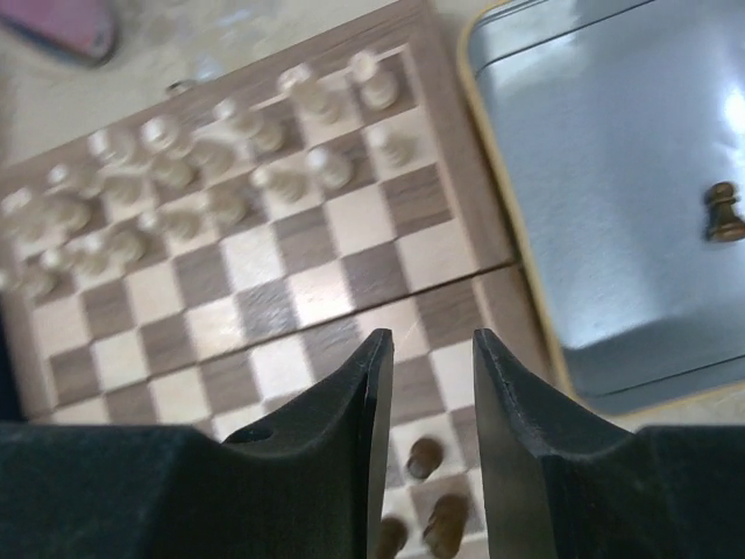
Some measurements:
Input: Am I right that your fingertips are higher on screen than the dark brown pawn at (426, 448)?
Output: Yes.
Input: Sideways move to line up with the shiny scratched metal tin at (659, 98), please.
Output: 0.113m right.
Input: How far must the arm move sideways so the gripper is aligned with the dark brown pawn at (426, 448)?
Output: 0.004m left.
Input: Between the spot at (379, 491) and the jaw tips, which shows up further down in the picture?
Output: The spot at (379, 491).
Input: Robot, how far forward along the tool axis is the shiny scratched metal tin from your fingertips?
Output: 0.150m.
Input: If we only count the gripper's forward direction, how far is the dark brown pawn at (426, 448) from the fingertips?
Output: 0.009m.
